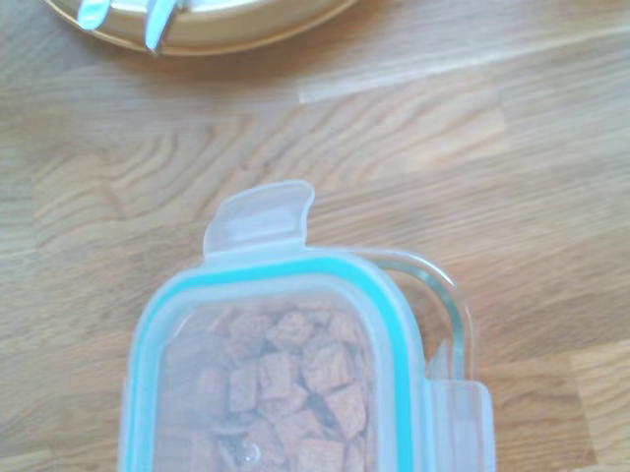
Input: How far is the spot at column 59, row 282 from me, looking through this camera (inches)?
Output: 12.1
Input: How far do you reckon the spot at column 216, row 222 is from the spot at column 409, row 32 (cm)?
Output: 14.5
